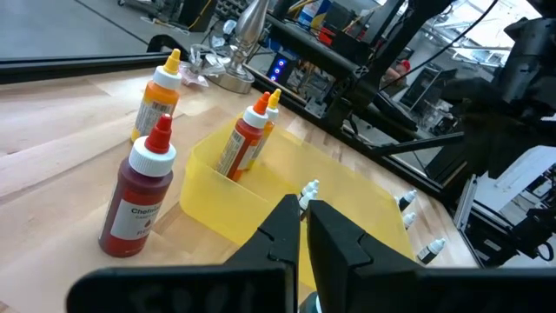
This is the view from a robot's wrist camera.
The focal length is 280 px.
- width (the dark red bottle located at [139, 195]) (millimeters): 34
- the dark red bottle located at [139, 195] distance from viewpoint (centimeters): 19.3
